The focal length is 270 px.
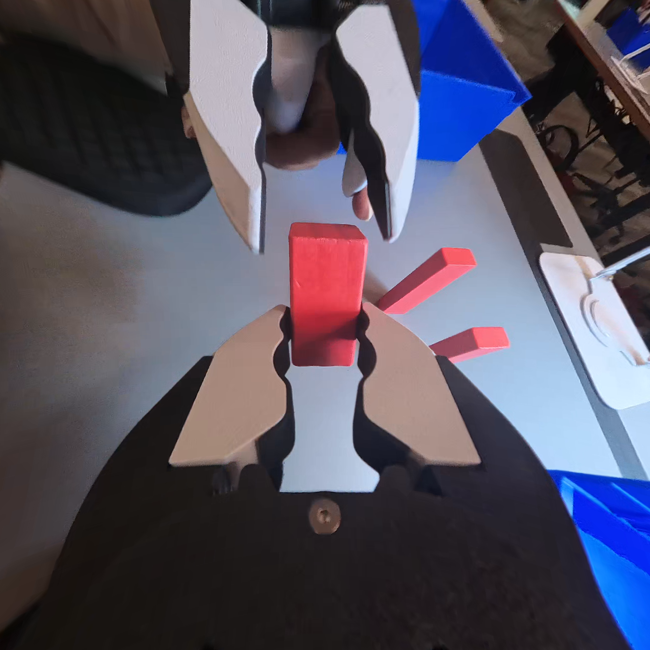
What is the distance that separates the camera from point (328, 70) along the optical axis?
0.12m

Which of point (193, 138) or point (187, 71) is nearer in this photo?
point (187, 71)

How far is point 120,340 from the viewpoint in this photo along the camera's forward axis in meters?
0.18

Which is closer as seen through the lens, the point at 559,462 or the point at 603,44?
the point at 559,462

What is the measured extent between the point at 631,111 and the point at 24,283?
2.03m

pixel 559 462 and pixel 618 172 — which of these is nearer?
pixel 559 462

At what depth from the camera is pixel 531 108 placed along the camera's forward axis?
1.88 m

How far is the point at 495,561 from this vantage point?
4.4 centimetres

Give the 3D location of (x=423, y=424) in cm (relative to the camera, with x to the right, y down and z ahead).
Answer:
(2.5, 2.6, 7.1)

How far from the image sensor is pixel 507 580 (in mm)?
42

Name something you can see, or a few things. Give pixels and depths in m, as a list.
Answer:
- red arch block (325, 299): 0.112 m
- grey table (105, 316): 0.187 m

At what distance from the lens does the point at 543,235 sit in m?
0.43

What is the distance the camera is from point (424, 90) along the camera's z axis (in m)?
0.27

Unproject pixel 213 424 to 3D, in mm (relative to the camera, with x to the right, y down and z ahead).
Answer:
(-29, 26, 71)

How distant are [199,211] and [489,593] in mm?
277

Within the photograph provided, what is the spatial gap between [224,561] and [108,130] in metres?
0.30

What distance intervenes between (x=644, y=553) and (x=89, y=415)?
0.45 meters

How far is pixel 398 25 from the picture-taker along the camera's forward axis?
0.365 feet
